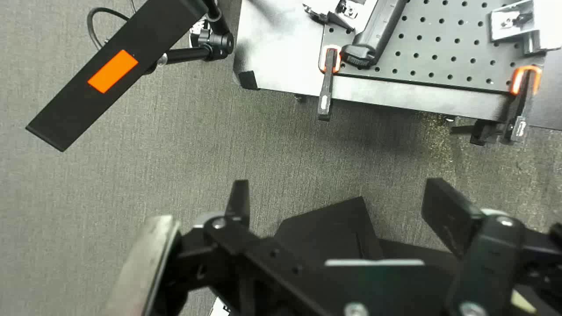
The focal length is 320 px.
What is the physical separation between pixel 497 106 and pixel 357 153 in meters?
0.779

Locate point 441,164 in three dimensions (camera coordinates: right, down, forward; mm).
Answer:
(593, 18, 1209)

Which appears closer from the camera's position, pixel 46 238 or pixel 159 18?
pixel 159 18

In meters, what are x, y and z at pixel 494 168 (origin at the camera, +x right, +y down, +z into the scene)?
(0.769, 0.034, 1.173)

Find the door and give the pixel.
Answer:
(327,226)

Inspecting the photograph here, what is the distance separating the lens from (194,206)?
143.9cm

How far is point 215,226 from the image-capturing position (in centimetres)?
11.3

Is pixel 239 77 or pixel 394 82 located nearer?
pixel 394 82

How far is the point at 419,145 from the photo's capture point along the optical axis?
1.220 meters

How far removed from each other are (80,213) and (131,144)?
44.3cm

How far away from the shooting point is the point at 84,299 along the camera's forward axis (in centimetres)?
160.0

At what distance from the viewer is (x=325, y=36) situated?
530 millimetres

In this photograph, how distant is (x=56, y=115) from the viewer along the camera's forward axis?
0.906ft

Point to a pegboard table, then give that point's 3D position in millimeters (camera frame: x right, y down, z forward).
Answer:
(438, 43), at (237, -176, 490)

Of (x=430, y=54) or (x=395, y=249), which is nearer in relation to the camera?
(x=430, y=54)

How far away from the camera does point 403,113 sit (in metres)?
1.224

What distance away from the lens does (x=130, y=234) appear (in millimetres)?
1516

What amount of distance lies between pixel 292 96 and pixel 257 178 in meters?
0.370

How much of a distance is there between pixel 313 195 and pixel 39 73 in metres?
1.405
